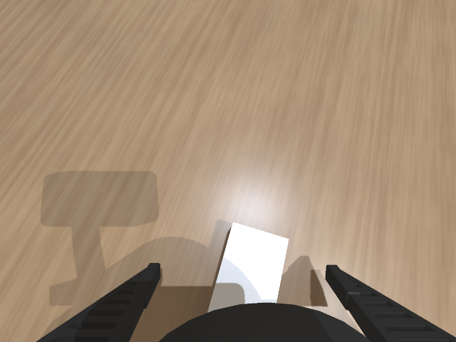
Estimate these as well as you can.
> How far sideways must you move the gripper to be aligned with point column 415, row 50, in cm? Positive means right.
16.5
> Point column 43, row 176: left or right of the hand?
left
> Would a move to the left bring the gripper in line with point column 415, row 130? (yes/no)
No.
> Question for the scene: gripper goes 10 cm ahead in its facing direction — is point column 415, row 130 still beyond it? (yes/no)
No.
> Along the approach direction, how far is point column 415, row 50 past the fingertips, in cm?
10.7
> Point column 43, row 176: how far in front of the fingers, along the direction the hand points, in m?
0.043
